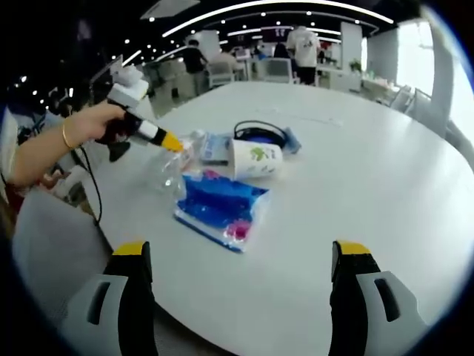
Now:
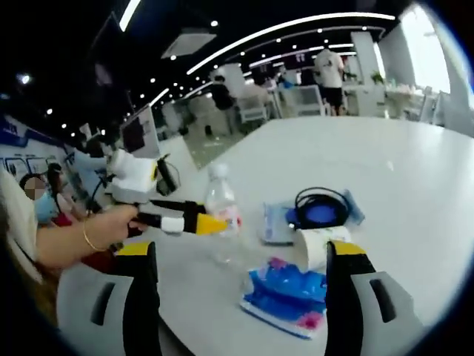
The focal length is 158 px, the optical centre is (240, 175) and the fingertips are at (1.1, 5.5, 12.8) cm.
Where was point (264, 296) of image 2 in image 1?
[196, 203]
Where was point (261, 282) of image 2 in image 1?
[193, 185]
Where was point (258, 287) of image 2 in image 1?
[191, 192]
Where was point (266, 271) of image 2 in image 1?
[200, 180]
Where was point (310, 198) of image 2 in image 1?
[250, 130]
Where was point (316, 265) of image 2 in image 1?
[244, 173]
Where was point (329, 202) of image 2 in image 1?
[268, 135]
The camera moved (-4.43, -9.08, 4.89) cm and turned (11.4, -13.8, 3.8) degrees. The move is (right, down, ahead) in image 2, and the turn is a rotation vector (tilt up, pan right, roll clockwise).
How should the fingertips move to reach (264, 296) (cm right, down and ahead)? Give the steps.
Match in image 1: (196, 203)
Lens distortion: too large to triangulate
Estimated depth ≈ 18.6 cm
Right of the camera ≈ 3.8 cm
Down from the camera ≈ 18.4 cm
From the fingertips = (right, down, depth) − fingertips = (3.8, 18.4, 18.6) − (1.1, 5.5, 12.8) = (2.7, 12.9, 5.8) cm
Between the fingers? no
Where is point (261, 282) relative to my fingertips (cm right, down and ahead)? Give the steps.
Match in image 1: (193, 185)
Lens distortion: too large to triangulate
Estimated depth ≈ 18.8 cm
Right of the camera ≈ 3.0 cm
Down from the camera ≈ 15.6 cm
From the fingertips = (right, down, depth) − fingertips = (3.0, 15.6, 18.8) − (1.1, 5.5, 12.8) = (1.9, 10.1, 6.0) cm
Between the fingers? no
